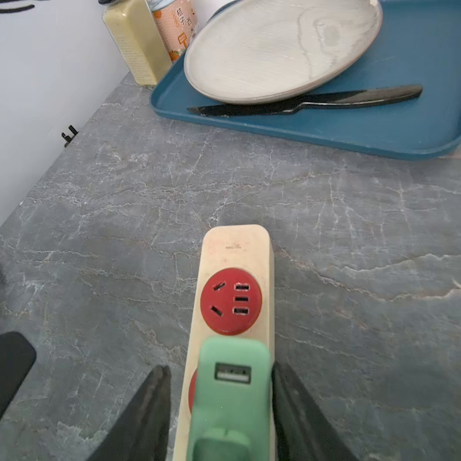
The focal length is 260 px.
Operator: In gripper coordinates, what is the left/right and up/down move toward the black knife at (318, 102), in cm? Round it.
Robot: right by 9 centimetres and up by 8 centimetres
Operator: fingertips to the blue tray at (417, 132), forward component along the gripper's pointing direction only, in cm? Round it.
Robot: 15 centimetres
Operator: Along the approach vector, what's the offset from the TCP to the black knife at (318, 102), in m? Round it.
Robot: 0.20 metres
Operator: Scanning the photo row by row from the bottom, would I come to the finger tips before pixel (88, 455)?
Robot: no
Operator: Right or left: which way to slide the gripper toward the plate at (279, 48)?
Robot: right
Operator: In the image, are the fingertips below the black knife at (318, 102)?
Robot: yes
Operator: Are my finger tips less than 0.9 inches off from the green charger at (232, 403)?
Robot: yes
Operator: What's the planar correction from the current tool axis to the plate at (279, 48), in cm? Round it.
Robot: right by 6 centimetres and up by 13 centimetres
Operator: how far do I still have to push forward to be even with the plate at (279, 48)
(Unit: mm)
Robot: 278 millimetres
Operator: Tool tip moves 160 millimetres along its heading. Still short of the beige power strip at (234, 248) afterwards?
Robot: no
